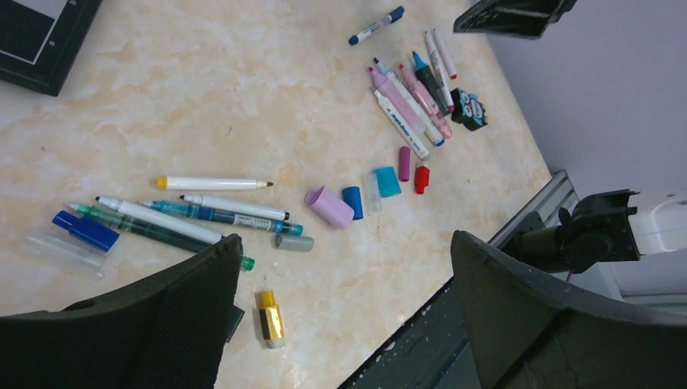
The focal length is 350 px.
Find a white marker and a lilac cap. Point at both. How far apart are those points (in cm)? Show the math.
White marker: pixel (268, 212), depth ≈ 28.2 cm
Lilac cap: pixel (330, 207), depth ≈ 31.1 cm
Offset in the image plane ≈ 4.8 cm
Depth offset = 31.1 - 28.2 = 2.9 cm
Distance = sqrt(offset in the image plane^2 + depth offset^2) = sqrt(4.8^2 + 2.9^2) = 5.6 cm
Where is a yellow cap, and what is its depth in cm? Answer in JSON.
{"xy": [160, 181], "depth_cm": 24.2}
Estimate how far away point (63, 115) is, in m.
0.22
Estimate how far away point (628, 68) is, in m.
0.60
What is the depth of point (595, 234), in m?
0.40
